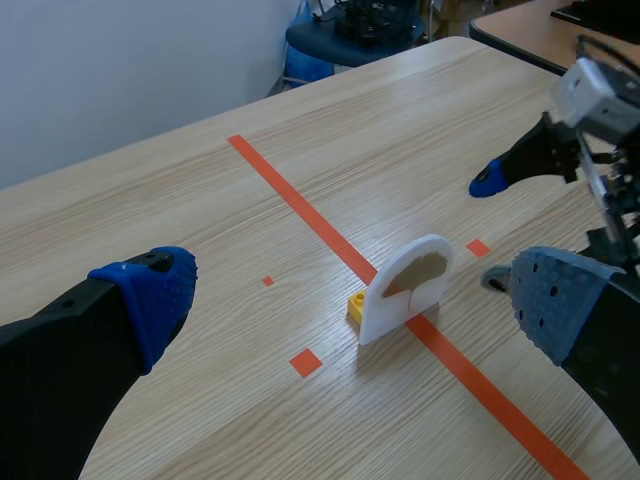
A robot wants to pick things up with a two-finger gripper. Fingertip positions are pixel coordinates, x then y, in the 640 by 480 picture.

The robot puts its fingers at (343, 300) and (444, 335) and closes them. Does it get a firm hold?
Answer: No

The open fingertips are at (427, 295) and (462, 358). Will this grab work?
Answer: No

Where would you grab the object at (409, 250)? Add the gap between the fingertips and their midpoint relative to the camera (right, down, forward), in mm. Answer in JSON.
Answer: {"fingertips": [[367, 254], [448, 292]], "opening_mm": 69, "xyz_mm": [64, 20, 307]}

